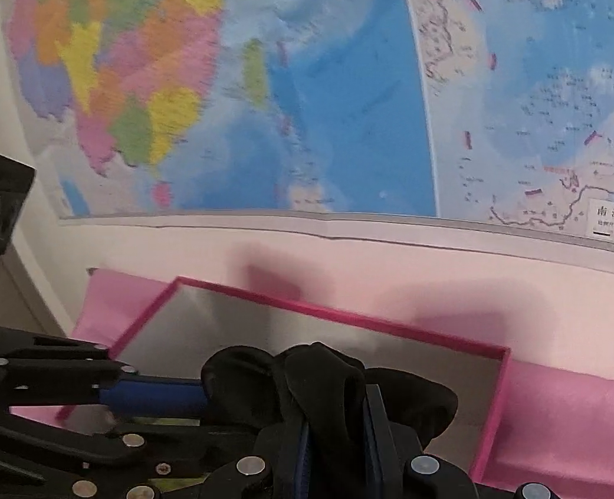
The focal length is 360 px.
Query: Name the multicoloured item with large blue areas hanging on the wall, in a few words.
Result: A wall map
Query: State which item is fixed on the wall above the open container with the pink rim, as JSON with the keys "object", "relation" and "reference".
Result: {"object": "map", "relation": "above", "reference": "pink-rimmed box"}
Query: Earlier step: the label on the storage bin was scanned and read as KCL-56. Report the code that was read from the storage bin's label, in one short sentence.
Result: The storage bin's label read KCL-56.
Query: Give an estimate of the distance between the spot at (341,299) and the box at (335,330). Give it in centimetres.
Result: approx. 5.8 cm
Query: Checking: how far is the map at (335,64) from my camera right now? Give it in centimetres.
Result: approx. 18.7 cm
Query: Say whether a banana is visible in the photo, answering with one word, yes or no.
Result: No
